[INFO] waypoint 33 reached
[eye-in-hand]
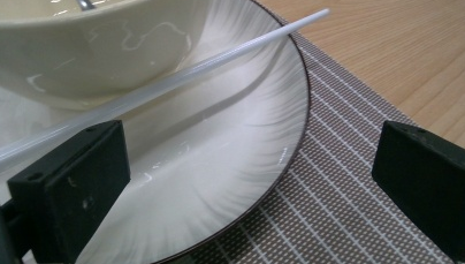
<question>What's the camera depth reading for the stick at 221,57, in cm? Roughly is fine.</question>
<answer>Approx. 16 cm</answer>
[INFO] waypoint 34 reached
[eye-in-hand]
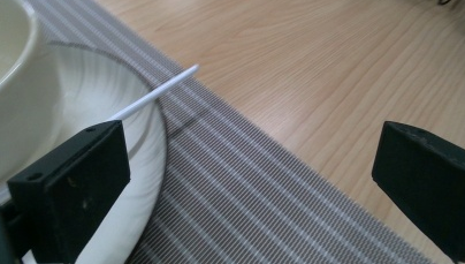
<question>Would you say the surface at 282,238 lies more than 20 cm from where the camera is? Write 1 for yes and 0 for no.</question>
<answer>0</answer>
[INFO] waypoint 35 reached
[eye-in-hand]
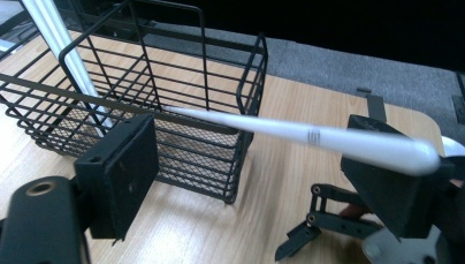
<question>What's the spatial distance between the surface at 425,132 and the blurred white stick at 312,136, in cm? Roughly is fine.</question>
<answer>Approx. 30 cm</answer>
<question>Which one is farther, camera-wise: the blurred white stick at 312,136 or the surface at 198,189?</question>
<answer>The surface at 198,189</answer>
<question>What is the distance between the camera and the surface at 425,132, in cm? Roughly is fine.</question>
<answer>Approx. 30 cm</answer>
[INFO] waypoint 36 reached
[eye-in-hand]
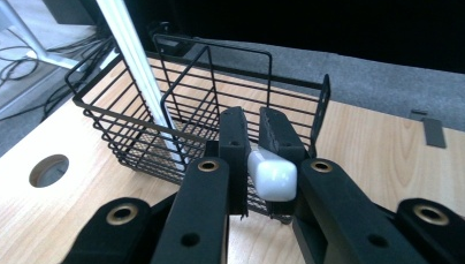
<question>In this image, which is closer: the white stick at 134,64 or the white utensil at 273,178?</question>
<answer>The white utensil</answer>
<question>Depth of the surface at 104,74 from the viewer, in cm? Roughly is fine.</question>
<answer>Approx. 23 cm</answer>
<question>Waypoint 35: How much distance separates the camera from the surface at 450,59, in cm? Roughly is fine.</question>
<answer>Approx. 95 cm</answer>
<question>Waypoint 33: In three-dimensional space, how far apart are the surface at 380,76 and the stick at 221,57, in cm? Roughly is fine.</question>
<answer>Approx. 11 cm</answer>
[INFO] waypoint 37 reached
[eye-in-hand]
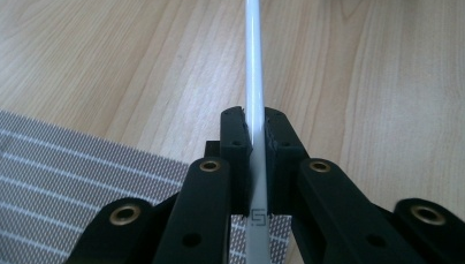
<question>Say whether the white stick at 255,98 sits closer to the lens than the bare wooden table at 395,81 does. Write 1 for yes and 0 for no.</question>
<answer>1</answer>
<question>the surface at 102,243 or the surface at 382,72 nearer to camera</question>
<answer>The surface at 102,243</answer>
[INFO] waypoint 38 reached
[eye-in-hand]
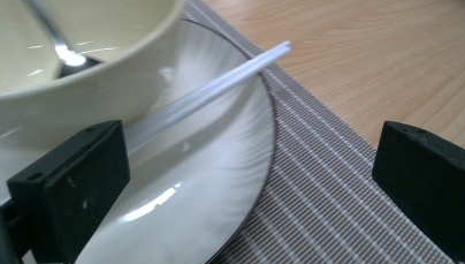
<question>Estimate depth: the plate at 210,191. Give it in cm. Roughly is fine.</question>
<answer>Approx. 13 cm</answer>
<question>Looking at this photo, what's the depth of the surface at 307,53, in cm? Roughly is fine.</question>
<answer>Approx. 21 cm</answer>
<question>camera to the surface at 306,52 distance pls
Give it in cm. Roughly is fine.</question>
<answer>Approx. 21 cm</answer>
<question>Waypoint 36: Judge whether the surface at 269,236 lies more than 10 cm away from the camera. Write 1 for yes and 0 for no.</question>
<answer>1</answer>
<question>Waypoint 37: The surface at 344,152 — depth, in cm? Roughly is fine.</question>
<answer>Approx. 14 cm</answer>
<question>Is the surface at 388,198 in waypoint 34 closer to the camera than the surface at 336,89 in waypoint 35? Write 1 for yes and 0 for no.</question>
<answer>1</answer>
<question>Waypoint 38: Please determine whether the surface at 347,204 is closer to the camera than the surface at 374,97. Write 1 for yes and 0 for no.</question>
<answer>1</answer>
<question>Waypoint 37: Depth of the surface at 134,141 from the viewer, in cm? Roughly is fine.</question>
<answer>Approx. 15 cm</answer>
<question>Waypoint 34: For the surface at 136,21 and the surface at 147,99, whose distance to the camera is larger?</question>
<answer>The surface at 136,21</answer>
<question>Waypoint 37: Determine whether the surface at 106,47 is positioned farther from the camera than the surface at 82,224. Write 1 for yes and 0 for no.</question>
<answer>1</answer>
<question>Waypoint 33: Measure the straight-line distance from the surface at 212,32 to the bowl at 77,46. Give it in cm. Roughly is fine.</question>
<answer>Approx. 11 cm</answer>
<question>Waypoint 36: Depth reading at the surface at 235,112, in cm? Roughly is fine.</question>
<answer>Approx. 11 cm</answer>
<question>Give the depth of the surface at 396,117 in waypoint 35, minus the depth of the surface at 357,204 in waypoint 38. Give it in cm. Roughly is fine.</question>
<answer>17 cm</answer>
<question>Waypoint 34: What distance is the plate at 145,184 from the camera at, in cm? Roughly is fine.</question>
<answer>Approx. 13 cm</answer>
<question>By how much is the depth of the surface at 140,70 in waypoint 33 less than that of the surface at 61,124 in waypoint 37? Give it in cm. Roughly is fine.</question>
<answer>6 cm</answer>
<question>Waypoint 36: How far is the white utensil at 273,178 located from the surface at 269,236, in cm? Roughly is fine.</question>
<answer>Approx. 20 cm</answer>
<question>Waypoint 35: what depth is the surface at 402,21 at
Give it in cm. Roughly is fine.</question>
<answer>Approx. 89 cm</answer>
